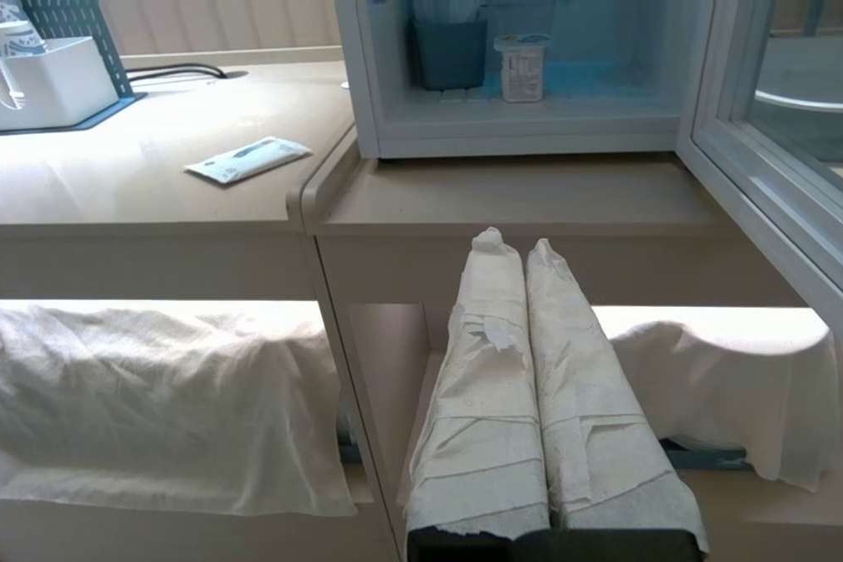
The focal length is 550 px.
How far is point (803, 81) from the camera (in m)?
0.425
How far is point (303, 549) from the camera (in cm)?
93.3
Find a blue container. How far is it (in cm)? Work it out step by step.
Location: (448, 47)
Endpoints: (413, 56), (485, 54)
Size in the image = sqrt((485 - 413)^2 + (56 - 54)^2) = 72 px
Real size ≈ 8.7 cm
Distance from the camera = focal length * real size / size in the image = 550 * 8.7 / 72 = 66.5 cm
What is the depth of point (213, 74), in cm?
105.8
